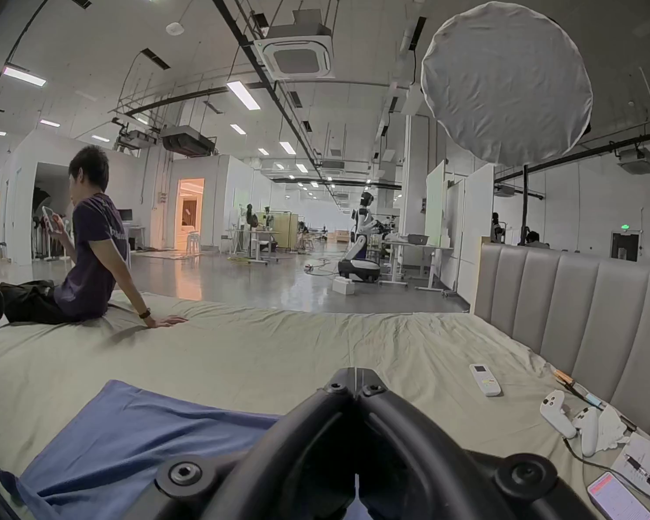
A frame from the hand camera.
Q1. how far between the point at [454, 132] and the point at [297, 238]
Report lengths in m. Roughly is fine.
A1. 6.1

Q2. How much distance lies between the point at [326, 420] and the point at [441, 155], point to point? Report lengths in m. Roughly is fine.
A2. 6.9

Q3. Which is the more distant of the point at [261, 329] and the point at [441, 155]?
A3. point at [441, 155]

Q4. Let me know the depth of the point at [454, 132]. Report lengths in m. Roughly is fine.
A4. 1.1

